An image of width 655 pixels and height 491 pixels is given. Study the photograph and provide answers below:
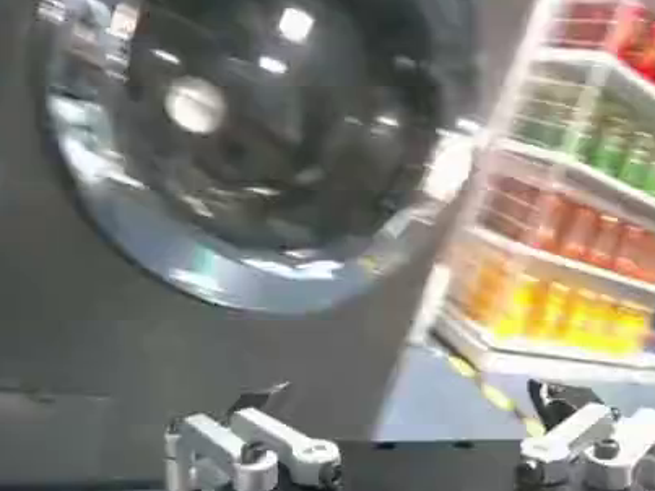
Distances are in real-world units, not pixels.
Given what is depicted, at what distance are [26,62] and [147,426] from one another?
19.45 inches

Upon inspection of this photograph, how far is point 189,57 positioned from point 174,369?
0.418 meters

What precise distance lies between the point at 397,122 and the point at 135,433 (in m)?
0.584

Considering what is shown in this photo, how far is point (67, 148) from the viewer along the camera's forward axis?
60.6cm

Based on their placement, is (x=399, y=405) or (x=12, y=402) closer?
(x=12, y=402)

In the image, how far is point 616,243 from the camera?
2033mm

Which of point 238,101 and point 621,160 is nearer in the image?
point 238,101

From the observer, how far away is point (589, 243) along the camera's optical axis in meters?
1.947

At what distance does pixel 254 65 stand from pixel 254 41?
0.095ft

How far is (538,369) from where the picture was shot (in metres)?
2.013

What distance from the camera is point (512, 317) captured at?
1.902 m

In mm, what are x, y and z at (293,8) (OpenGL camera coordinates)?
(-41, 297, -696)

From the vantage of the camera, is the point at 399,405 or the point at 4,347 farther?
the point at 399,405

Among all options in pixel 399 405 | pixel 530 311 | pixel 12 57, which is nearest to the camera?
pixel 12 57

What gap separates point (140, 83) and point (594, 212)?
5.645ft

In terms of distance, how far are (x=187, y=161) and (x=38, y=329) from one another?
273 mm

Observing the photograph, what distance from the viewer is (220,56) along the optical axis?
69.6cm

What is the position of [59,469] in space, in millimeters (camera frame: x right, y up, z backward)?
(-365, -306, -767)

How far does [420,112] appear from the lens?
2.530 ft

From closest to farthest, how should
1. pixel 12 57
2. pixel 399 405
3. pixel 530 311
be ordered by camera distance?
pixel 12 57 < pixel 399 405 < pixel 530 311

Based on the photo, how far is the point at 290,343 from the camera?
0.840 m

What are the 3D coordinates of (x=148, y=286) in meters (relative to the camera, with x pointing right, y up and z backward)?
(-0.229, -0.054, -0.726)

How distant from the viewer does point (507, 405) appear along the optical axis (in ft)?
5.418
